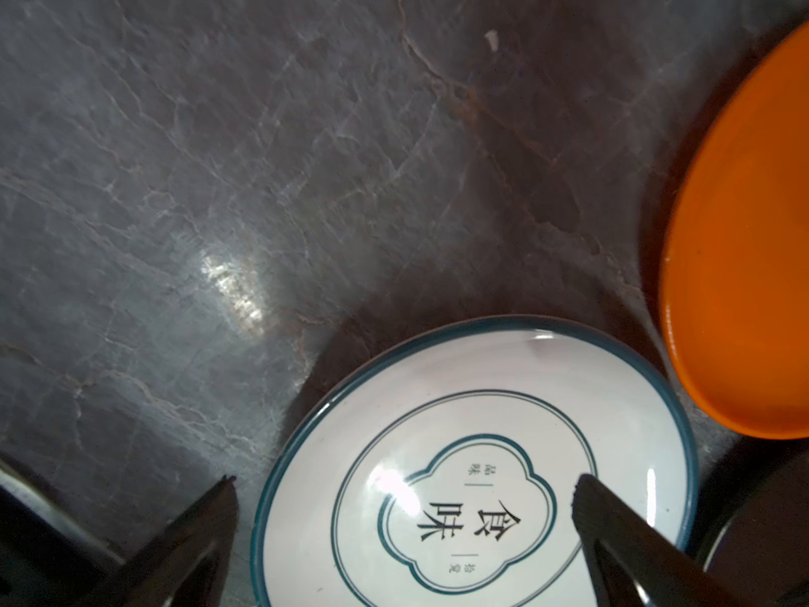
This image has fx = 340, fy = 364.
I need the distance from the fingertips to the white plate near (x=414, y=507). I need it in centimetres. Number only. 5.4
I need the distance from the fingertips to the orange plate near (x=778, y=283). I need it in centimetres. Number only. 16.5
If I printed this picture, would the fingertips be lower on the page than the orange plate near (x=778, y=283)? yes
